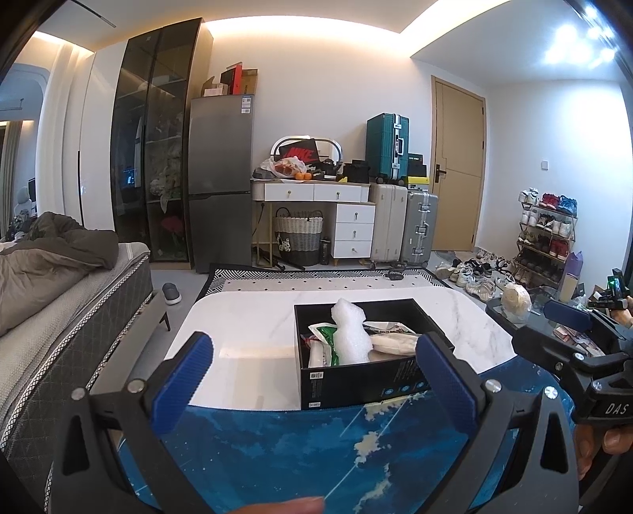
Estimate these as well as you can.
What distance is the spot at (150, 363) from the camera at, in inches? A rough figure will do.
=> 34 in
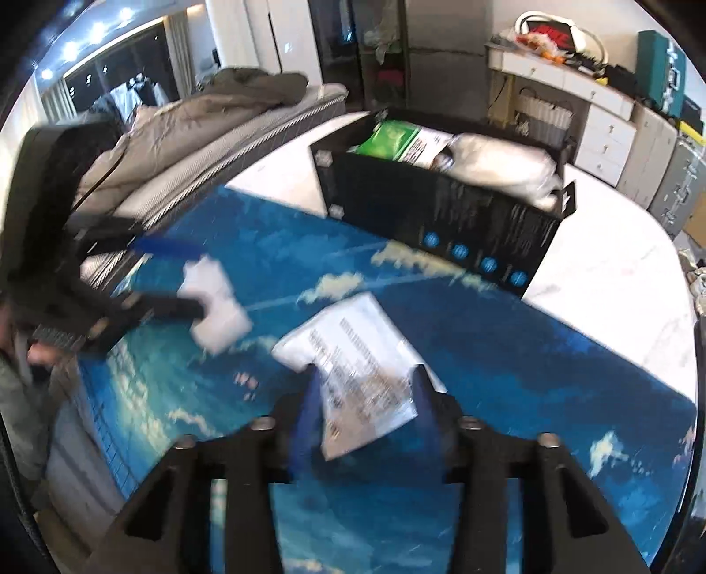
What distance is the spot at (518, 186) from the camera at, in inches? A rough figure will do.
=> 4 in
